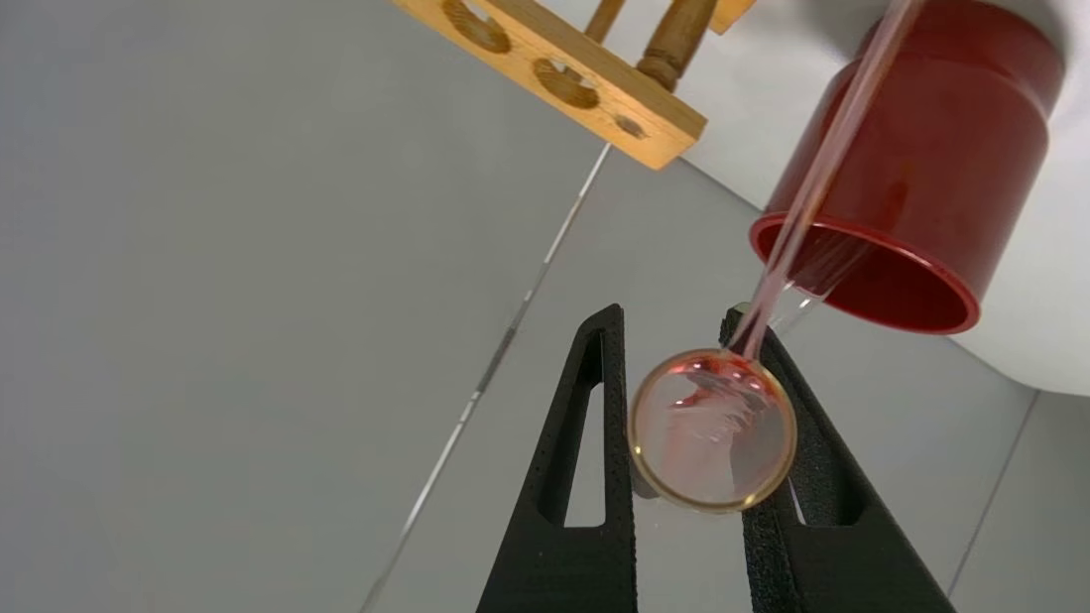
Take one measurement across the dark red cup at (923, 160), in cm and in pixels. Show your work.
Actual span ≈ 5.8 cm
Edges: (859, 130), (1021, 206)
Apparent span = √((1021 − 859)² + (206 − 130)²) = 179 px
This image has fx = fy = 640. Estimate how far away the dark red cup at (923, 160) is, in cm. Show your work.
Depth = focal length × actual span ÷ apparent span = 640 × 5.8 ÷ 179 = 20.7 cm
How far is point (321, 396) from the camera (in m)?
0.375
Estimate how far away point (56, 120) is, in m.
0.328
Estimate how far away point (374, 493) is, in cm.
38.8
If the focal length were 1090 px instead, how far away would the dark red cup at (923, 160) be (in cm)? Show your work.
Depth = focal length × actual span ÷ apparent span = 1090 × 5.8 ÷ 179 = 35.3 cm
